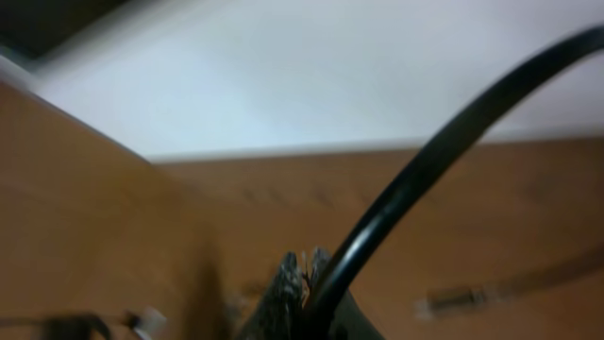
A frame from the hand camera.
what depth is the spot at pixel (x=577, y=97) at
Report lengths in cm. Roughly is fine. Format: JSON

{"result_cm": 36}

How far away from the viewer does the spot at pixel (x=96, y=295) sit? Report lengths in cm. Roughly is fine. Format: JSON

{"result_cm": 79}

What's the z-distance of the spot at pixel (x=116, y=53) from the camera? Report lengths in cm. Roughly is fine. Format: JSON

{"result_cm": 57}

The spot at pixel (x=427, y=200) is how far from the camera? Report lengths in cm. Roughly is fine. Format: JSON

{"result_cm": 48}

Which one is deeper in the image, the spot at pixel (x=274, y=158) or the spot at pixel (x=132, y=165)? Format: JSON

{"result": "spot at pixel (x=132, y=165)"}

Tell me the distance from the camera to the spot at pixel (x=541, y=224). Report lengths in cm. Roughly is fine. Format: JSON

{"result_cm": 39}

